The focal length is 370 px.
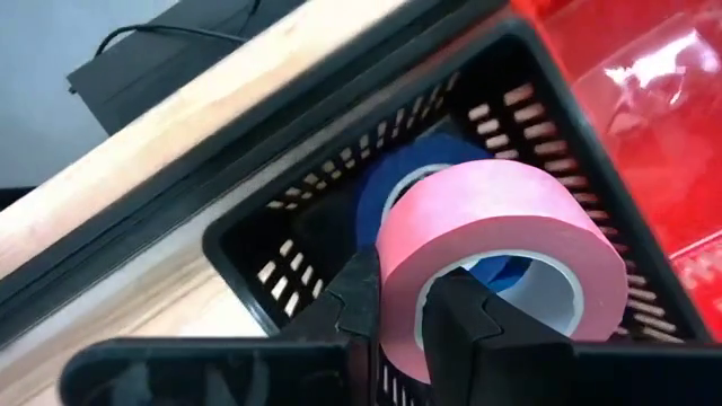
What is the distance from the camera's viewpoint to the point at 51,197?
0.479ft

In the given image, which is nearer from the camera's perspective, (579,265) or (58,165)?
(579,265)

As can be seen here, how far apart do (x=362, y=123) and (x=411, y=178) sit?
0.04 m

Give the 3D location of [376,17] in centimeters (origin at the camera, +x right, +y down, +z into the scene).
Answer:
(0.5, -7.4, 14.3)

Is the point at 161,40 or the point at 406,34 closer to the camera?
the point at 406,34

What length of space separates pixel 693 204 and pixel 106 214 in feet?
0.81

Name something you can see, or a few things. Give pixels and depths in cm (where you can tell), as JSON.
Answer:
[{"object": "basket", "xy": [306, 244], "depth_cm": 15.5}, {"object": "pink tape", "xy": [498, 254]}]

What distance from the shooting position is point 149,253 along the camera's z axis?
154mm

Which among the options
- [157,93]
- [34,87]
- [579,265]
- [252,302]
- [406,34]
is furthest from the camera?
[34,87]

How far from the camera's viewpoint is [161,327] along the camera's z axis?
0.522 feet

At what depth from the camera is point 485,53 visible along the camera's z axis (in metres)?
0.10

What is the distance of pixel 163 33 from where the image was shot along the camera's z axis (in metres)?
0.45

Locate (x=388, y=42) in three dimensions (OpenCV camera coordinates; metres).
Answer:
(0.009, -0.059, 0.130)

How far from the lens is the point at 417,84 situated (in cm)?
10.2

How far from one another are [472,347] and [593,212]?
89mm

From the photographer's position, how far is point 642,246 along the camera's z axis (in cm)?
11.4

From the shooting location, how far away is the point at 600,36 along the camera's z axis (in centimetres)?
15.3

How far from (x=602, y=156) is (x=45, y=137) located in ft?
4.01
